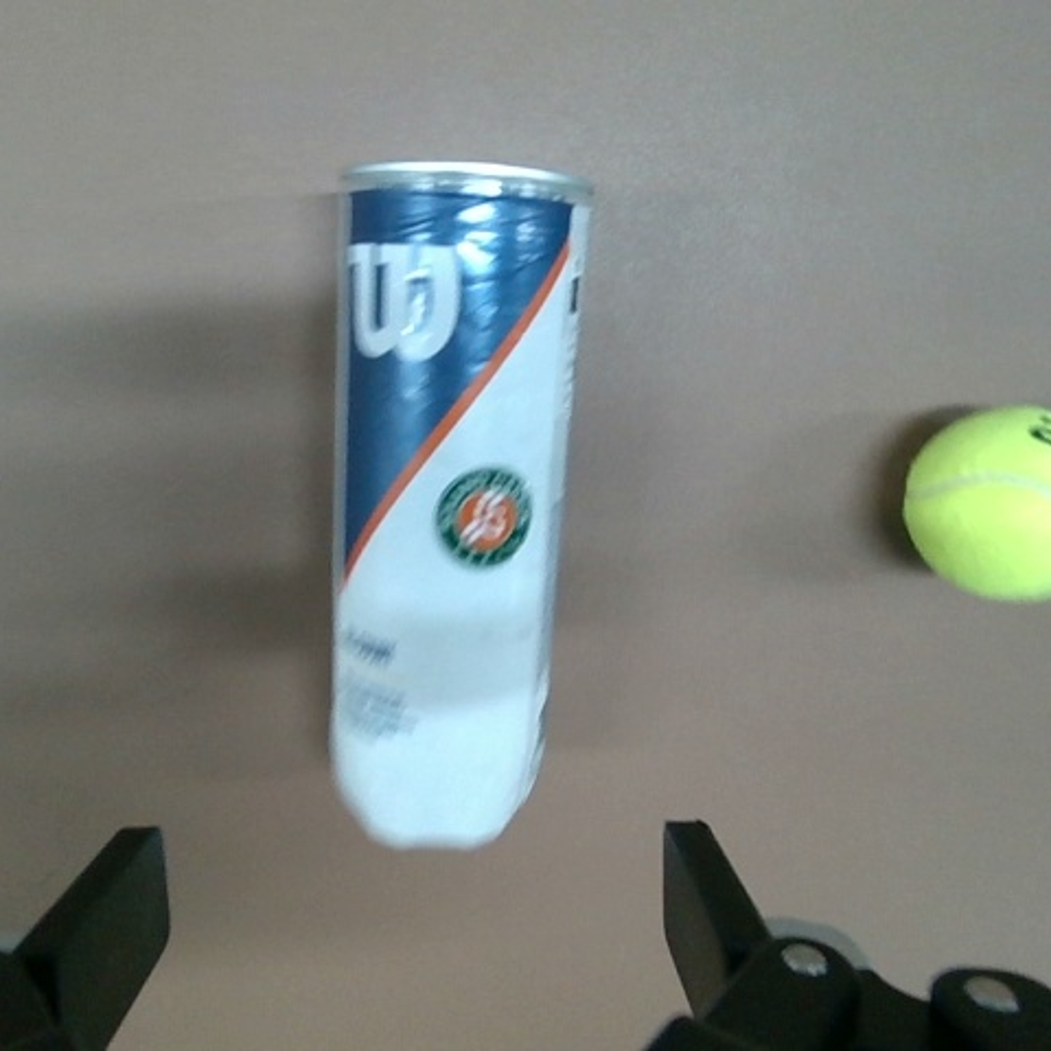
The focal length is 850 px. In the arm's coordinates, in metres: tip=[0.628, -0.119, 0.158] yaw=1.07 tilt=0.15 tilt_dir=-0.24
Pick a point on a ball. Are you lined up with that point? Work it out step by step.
Ball: at (1019, 504)
Where the gripper would land: (419, 644)
Offset right in the image ≈ 0.195 m
Offset up in the image ≈ 0.036 m
Image right, in the arm's axes = (cos(yaw), sin(yaw)) = (cos(1.07), sin(1.07)) = (0.480, 0.877)
Image up, in the arm's axes = (-sin(yaw), cos(yaw)) = (-0.877, 0.480)
Move = offset right × image right + offset up × image up = 0.195 × (0.480, 0.877) + 0.036 × (-0.877, 0.480) = (0.062, 0.188) m
New position = tip + move = (0.628, -0.119) + (0.062, 0.188) = (0.690, 0.069) m
Length of the move = √(0.062² + 0.188²) = 0.198 m
Lined up (within 0.02 m)? 0.198 ≥ 0.02, so no
